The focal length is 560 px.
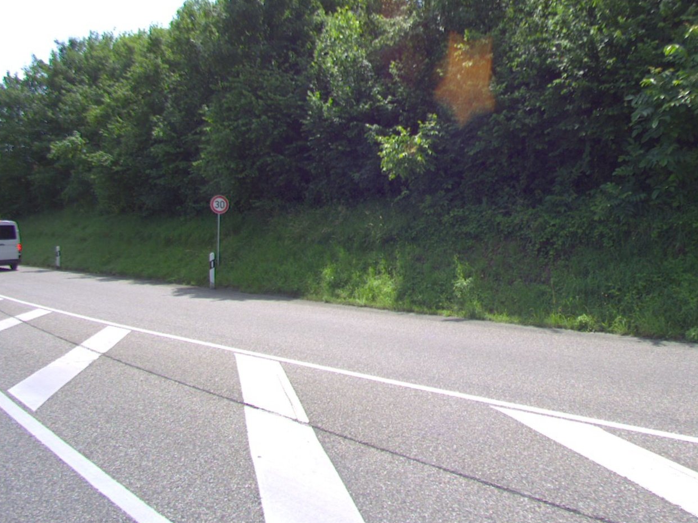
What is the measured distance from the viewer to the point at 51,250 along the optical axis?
3394cm

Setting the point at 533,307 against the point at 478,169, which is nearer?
the point at 533,307

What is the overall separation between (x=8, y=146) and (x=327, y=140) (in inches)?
1304

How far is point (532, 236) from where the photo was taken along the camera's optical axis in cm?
1176

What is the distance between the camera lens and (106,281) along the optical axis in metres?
22.6

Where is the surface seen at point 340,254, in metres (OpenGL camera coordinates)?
(-0.20, 0.19, -15.62)

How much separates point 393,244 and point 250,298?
13.6 feet

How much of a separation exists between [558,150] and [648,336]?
5.72 meters

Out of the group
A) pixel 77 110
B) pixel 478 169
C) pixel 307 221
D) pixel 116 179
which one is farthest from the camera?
pixel 77 110

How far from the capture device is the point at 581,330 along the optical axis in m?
9.10

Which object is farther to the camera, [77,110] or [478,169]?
[77,110]

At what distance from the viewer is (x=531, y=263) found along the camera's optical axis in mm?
11514

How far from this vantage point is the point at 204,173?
68.9 ft

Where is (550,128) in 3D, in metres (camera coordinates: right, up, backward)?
(4.58, 2.95, -12.19)

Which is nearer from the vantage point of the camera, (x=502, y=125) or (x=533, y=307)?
(x=533, y=307)

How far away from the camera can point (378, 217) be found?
53.3 ft

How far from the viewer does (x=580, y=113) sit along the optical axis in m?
11.6

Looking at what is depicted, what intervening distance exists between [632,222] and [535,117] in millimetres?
3362

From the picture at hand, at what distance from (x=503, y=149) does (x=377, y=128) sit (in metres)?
4.29

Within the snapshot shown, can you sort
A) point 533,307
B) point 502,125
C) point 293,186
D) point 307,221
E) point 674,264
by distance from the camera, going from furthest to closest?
point 293,186, point 307,221, point 502,125, point 533,307, point 674,264

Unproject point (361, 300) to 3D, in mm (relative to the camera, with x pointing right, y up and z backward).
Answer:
(342, -897, -13506)

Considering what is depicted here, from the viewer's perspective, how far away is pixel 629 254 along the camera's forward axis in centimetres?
1015

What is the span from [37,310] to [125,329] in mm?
4762
